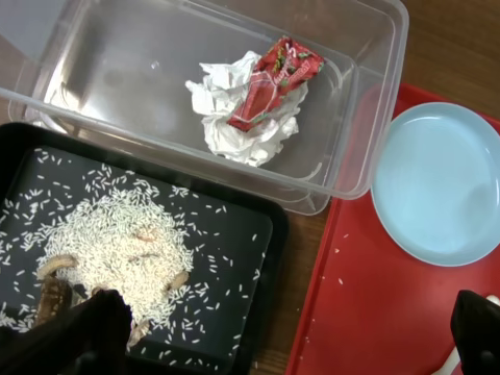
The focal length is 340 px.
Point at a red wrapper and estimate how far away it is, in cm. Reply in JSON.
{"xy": [289, 66], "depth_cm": 35.2}
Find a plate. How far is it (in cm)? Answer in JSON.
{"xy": [444, 188], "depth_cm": 39.4}
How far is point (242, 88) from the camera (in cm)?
33.1
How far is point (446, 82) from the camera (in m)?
0.419
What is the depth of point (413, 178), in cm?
38.8
